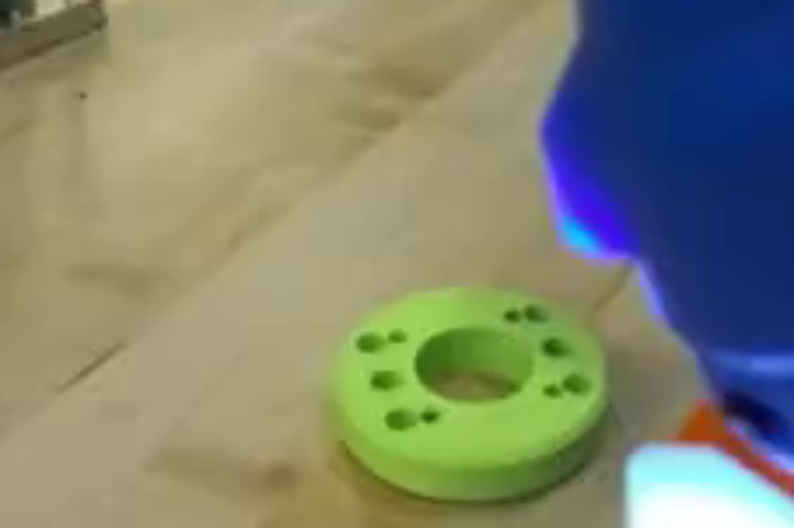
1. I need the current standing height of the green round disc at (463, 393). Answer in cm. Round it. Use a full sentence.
In this pose, the height of the green round disc at (463, 393) is 2 centimeters.
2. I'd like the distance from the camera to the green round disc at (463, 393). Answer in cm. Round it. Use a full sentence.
From where the picture was taken, the green round disc at (463, 393) is about 42 centimeters away.
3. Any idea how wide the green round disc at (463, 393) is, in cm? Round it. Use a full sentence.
Edge to edge, the green round disc at (463, 393) spans 8 centimeters.
